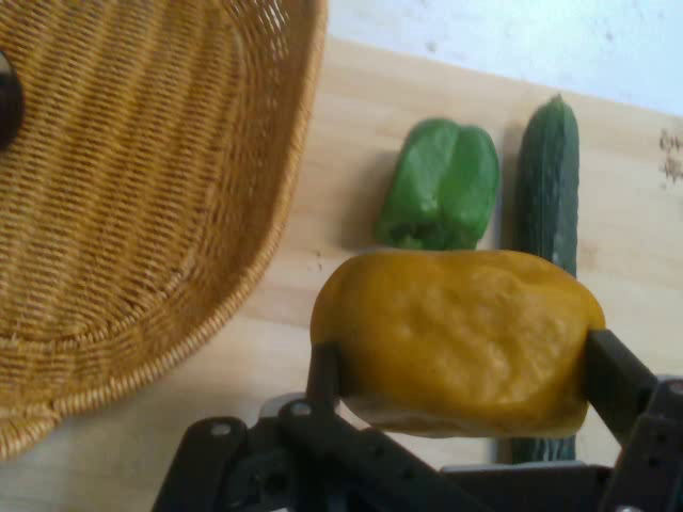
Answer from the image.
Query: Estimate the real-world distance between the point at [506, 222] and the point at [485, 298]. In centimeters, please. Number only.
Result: 27.9
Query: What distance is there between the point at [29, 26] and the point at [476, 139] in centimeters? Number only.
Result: 29.1
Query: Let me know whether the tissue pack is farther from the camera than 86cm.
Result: Not in this picture
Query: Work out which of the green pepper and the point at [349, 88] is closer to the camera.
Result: green pepper
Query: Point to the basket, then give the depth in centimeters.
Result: [139, 214], 38.2cm
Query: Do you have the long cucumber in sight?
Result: Yes
